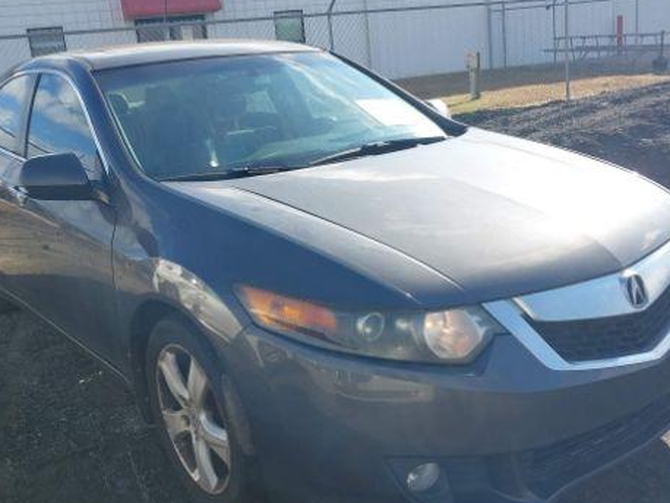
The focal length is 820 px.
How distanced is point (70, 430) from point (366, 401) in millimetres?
1950

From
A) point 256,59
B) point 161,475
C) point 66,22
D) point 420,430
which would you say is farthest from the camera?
point 66,22

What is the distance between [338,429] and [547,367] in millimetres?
607

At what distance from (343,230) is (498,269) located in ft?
1.69

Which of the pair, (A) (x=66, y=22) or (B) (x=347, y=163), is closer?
(B) (x=347, y=163)

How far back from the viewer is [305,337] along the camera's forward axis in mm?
2362

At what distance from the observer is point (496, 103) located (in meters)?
16.7

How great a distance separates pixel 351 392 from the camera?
2264 millimetres

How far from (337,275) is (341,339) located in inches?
7.6

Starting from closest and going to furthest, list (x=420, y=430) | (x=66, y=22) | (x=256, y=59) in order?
(x=420, y=430) < (x=256, y=59) < (x=66, y=22)

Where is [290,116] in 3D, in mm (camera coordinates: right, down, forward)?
(-206, -621, 3781)

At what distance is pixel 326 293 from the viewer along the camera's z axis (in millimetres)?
2357

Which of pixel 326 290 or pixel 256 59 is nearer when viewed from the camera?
pixel 326 290

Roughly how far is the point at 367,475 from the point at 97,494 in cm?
135

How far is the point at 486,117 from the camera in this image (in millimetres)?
12800

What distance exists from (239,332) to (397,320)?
0.51m

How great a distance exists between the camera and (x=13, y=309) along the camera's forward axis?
17.2 ft

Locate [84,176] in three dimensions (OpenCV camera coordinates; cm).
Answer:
(-100, -30, 323)

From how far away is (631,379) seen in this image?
2.41 m

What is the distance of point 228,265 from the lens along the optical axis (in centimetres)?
261

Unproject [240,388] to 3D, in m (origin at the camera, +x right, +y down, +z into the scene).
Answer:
(-0.29, 0.42, 2.50)

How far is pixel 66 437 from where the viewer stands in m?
3.60

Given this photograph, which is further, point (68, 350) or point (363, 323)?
point (68, 350)
